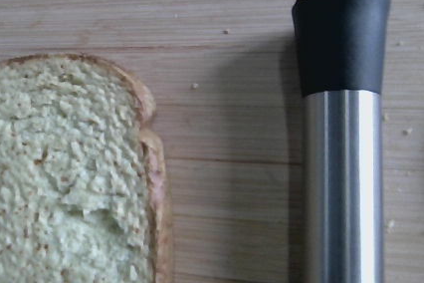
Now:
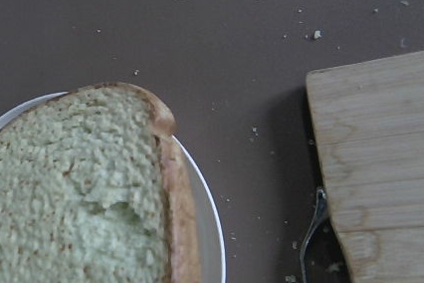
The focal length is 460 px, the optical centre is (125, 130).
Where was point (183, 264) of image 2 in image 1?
moved
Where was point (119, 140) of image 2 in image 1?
moved
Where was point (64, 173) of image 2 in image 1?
moved
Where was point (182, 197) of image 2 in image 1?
moved
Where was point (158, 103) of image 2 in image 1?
moved
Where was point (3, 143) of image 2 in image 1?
moved
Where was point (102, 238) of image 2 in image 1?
moved
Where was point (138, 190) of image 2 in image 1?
moved
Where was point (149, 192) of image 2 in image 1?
moved
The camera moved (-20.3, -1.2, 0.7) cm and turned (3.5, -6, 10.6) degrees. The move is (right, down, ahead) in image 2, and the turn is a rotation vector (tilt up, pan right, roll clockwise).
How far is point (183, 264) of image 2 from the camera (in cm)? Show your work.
Same point in image 1: it moved, so can't triangulate
Estimated depth ≈ 16.3 cm
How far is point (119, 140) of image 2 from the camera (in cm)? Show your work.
Same point in image 1: it moved, so can't triangulate
Estimated depth ≈ 18.8 cm
